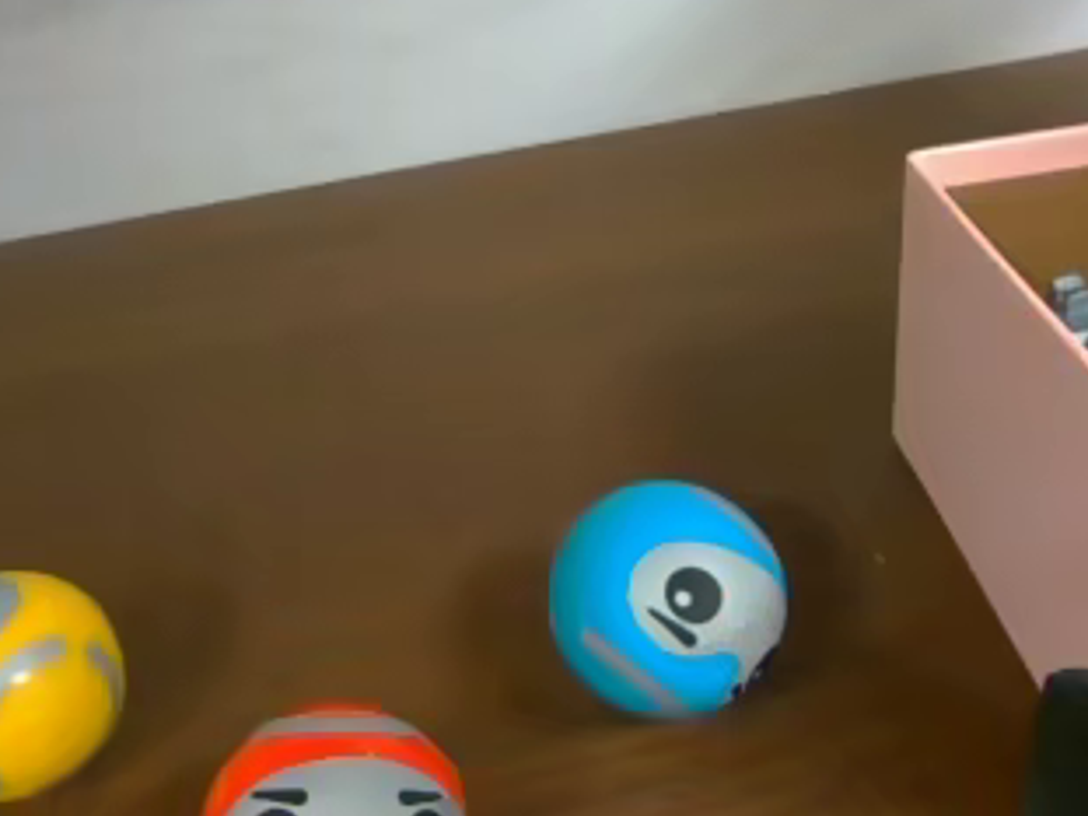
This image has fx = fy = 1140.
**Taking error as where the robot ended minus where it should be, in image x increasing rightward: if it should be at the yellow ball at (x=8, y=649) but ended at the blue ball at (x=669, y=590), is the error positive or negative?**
Positive.

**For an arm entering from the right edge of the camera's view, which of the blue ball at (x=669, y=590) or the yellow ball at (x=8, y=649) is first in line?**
The blue ball.

